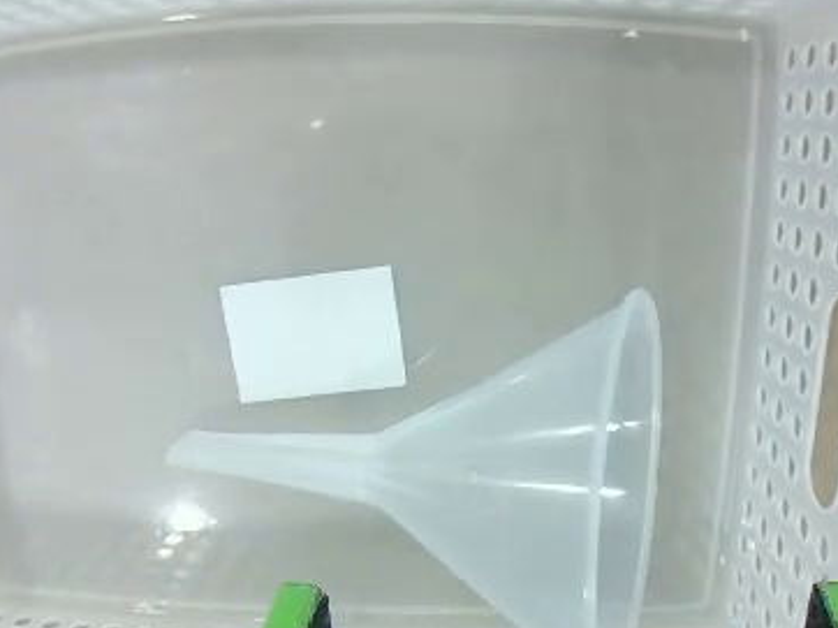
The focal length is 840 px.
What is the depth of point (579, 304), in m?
0.242
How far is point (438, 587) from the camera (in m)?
0.266
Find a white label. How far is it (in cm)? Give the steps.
Location: (313, 332)
Endpoints: (306, 276), (319, 394)
Span in pixels = √((319 − 306)² + (394 − 276)²) = 119 px
Actual span ≈ 3.5 cm
Distance from the camera = focal length × actual span ÷ span in pixels = 840 × 3.5 ÷ 119 = 24.7 cm
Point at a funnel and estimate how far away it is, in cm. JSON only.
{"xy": [535, 478], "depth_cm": 24.0}
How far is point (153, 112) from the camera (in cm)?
21.6
